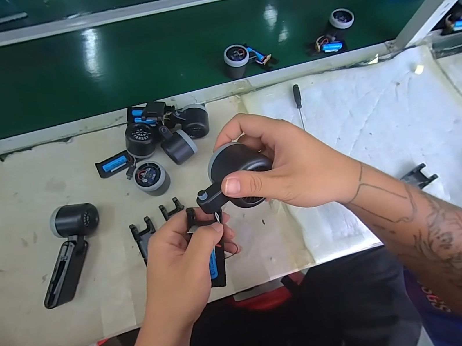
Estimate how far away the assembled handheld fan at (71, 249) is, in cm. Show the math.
Edge pixels: (75, 204), (68, 302)
Actual span ≈ 17.4 cm
Span in pixels = √((75 − 68)² + (302 − 204)²) = 98 px
Focal length ≈ 210 px
Distance from the camera = focal length × actual span / span in pixels = 210 × 17.4 / 98 = 37.3 cm
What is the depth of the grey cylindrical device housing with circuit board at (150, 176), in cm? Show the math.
Edge pixels: (134, 178), (170, 178)
Actual span ≈ 7.1 cm
Span in pixels = 170 − 134 = 36 px
Distance from the camera = focal length × actual span / span in pixels = 210 × 7.1 / 36 = 41.4 cm
